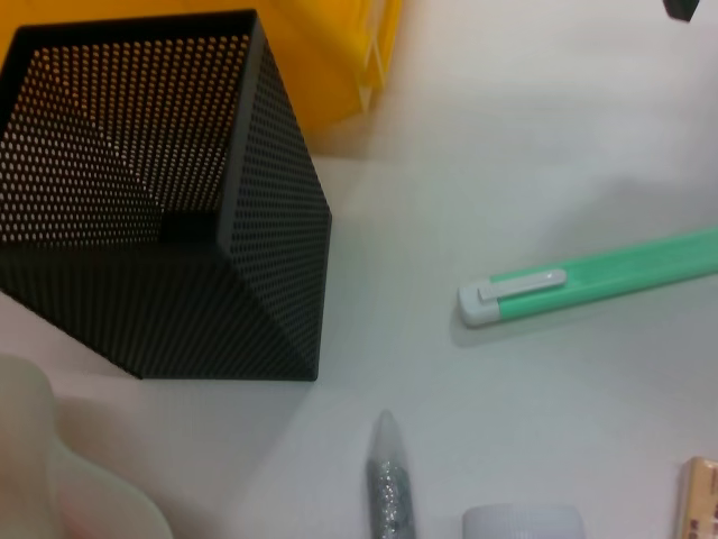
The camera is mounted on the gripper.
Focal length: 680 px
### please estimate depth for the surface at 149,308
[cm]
19.0 centimetres

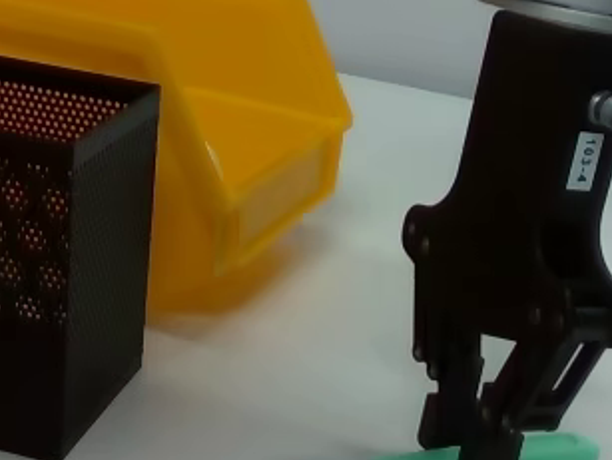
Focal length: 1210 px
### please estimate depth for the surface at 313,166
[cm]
54.3 centimetres

